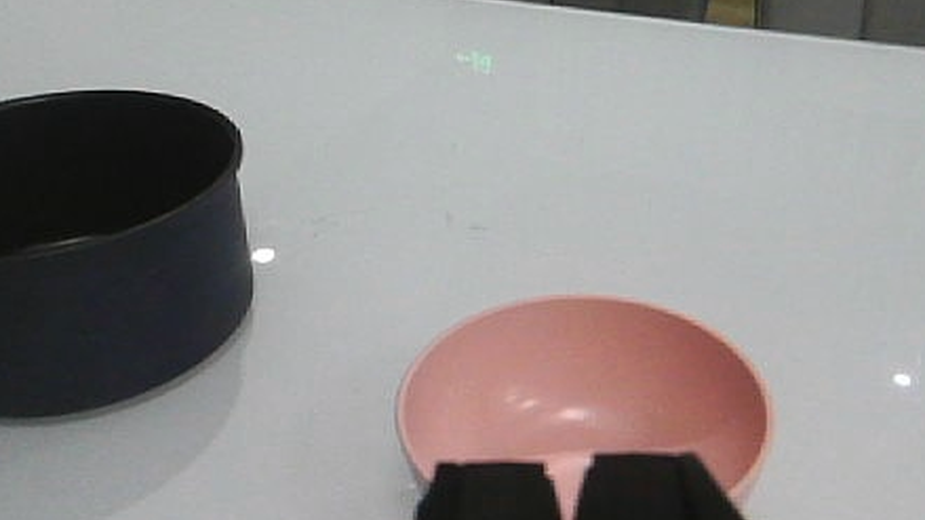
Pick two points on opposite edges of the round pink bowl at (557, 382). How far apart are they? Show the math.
Actual size ~ 13.5 cm
Edge pixels: (402, 434), (762, 381)
Apparent size = sqrt((762 - 402)**2 + (434 - 381)**2) = 364 px
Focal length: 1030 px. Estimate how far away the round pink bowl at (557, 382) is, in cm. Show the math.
Depth = focal length * actual size / apparent size = 1030 * 13.5 / 364 = 38.2 cm
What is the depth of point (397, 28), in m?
0.880
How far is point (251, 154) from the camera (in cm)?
67.2
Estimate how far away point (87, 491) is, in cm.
41.1
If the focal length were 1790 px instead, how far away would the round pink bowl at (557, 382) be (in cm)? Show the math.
Depth = focal length * actual size / apparent size = 1790 * 13.5 / 364 = 66.4 cm
